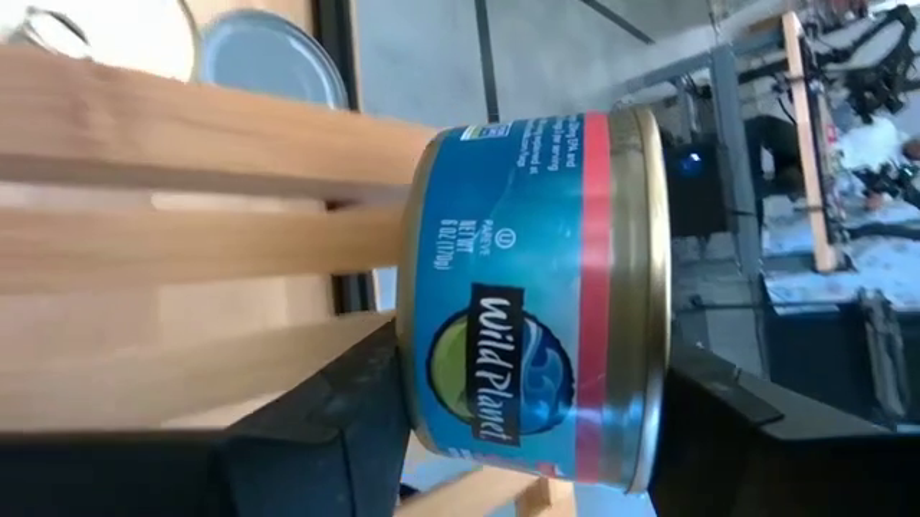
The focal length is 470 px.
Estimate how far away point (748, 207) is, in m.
2.258
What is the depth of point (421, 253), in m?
0.084
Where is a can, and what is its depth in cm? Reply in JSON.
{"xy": [535, 287], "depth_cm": 7.7}
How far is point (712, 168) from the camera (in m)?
2.261
